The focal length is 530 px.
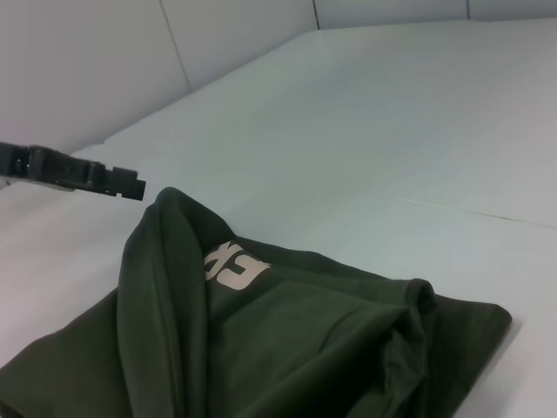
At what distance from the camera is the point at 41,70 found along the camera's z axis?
2.791 ft

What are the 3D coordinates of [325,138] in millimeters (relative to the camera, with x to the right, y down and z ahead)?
(54, -95, 687)

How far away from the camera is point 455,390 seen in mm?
306

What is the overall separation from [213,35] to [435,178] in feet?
2.255

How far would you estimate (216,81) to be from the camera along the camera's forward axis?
1.075 m

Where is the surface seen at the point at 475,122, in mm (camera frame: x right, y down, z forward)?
(222, -103, 616)

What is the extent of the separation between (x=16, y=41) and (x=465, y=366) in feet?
2.622

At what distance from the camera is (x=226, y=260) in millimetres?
423

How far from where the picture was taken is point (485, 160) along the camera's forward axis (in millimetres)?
534

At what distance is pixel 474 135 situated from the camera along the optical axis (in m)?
0.588

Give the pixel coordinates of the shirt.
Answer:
[262,349]

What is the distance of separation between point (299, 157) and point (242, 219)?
140 millimetres

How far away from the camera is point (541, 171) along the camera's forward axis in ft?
1.616

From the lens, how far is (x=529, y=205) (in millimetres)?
450

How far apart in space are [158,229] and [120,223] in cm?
22.3

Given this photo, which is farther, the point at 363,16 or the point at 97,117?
the point at 363,16

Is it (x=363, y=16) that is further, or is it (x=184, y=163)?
(x=363, y=16)

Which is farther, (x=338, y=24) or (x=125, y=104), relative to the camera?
(x=338, y=24)
